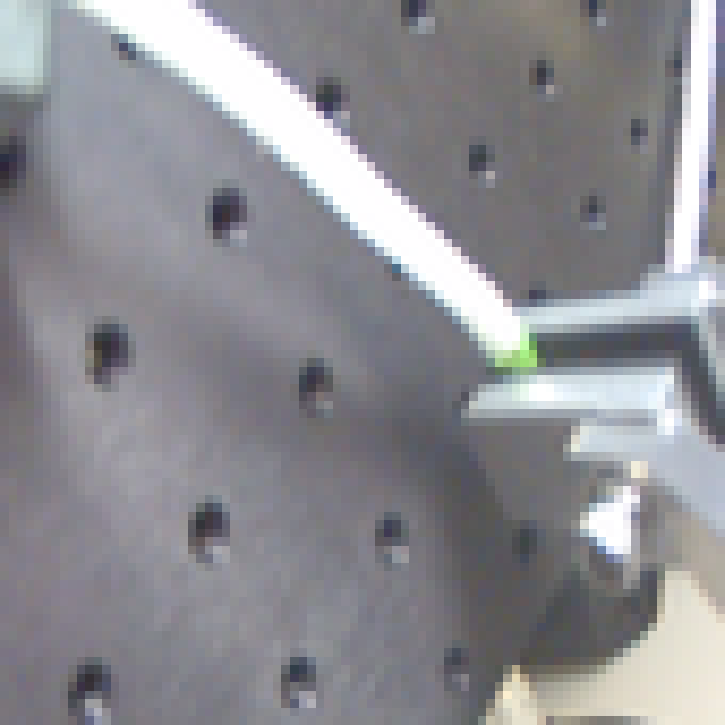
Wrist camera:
> Under 5.5 centimeters from the camera, point (208, 243)? (Y/N)
N
> i need the depth for point (567, 294)
(Unit: cm) A rough figure will do. Answer in a sentence.
The depth is 19 centimeters.
> I want to know how far point (226, 200) is from the camera. (Unit: cm) A rough figure will do. Answer in a sentence.
I'd say 14 centimeters.
